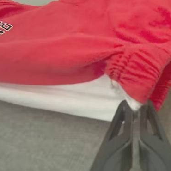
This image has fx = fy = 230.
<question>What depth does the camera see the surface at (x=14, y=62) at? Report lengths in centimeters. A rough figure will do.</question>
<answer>Somewhere near 18 cm.</answer>
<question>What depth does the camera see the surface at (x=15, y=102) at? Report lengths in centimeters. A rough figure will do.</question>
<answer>Somewhere near 18 cm.</answer>
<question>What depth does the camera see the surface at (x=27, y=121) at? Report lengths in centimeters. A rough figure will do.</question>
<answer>Somewhere near 17 cm.</answer>
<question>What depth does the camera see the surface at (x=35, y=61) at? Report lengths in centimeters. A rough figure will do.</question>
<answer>Somewhere near 16 cm.</answer>
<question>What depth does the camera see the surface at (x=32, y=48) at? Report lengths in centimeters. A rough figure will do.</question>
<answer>Somewhere near 17 cm.</answer>
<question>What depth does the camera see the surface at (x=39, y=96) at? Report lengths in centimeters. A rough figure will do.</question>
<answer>Somewhere near 17 cm.</answer>
